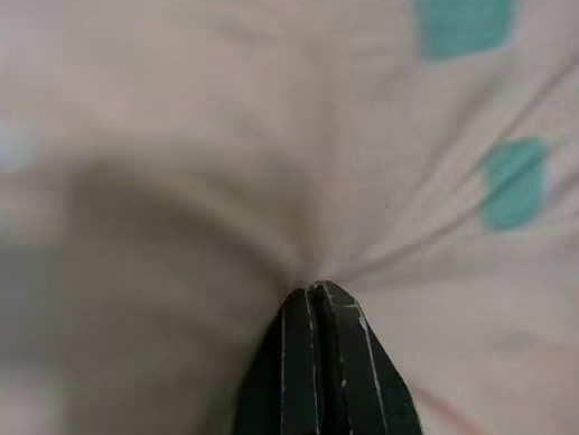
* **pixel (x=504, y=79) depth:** 4.4 in.
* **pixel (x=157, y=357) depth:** 3.2 in.
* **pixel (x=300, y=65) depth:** 3.6 in.
